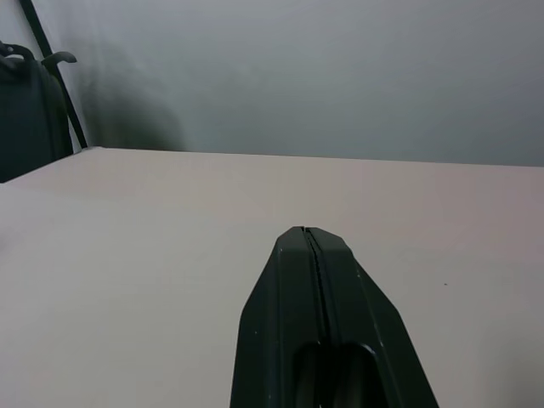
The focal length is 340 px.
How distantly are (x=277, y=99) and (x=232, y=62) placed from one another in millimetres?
140

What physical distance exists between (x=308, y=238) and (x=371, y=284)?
0.067 feet

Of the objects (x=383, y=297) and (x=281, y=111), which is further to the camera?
(x=281, y=111)

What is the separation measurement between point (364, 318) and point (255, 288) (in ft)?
0.079

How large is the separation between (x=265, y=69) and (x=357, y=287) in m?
0.784

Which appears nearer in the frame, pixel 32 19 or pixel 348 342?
pixel 348 342

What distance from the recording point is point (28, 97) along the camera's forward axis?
0.750 metres

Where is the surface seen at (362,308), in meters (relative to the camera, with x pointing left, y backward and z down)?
(-0.018, -0.064, 0.020)

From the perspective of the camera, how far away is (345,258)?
2.95 inches

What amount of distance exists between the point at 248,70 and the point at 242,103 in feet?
0.261

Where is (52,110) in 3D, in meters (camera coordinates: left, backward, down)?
(0.490, -0.759, -0.214)

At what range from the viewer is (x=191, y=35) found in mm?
806

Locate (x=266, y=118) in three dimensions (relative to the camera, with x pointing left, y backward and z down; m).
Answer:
(0.002, -0.832, -0.211)

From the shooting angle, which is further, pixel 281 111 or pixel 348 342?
pixel 281 111

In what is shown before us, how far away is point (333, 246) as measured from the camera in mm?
80

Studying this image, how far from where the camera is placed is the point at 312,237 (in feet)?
0.285

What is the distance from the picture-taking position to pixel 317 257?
2.99 inches

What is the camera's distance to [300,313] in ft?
0.203

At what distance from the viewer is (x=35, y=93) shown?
747 mm

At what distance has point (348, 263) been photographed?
7.3cm

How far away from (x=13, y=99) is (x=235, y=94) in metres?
0.506
